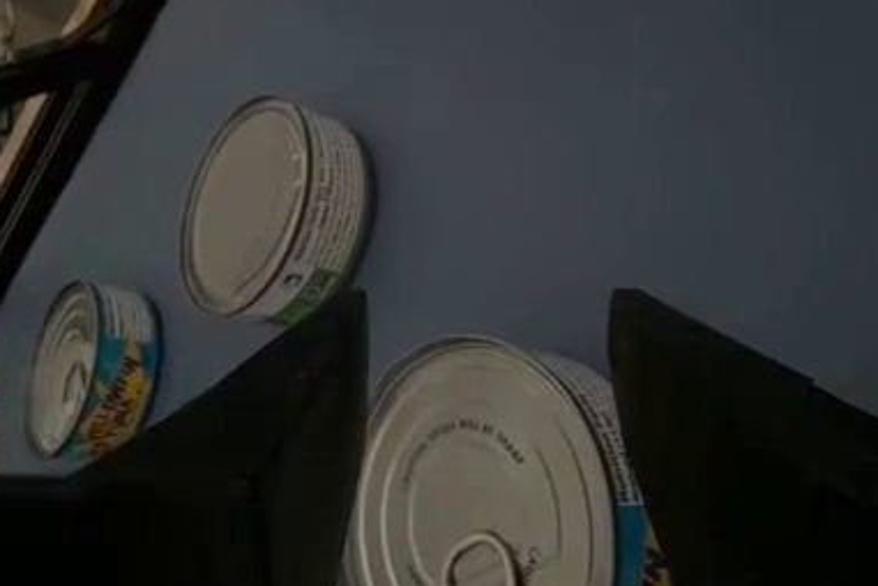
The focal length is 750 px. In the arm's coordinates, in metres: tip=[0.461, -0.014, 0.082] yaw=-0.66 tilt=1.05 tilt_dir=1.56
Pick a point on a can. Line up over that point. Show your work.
Can: pixel (277, 218)
Going straight down, the gripper lands at: (756, 383)
Offset right in the image ≈ -0.142 m
Offset up in the image ≈ 0.068 m
Image right, in the arm's axes = (cos(yaw), sin(yaw)) = (cos(-0.66), sin(-0.66)) = (0.790, -0.613)
Image up, in the arm's axes = (-sin(yaw), cos(yaw)) = (0.613, 0.790)
Move = offset right · image right + offset up · image up = -0.142 · (0.790, -0.613) + 0.068 · (0.613, 0.790) = (-0.070, 0.141) m
Goal = tip + move = (0.461, -0.014) + (-0.070, 0.141) = (0.391, 0.127) m
Distance to move = √((-0.070)² + 0.141²) = 0.157 m
Lined up before the move (within 0.02 m)? 0.157 ≥ 0.02, so no
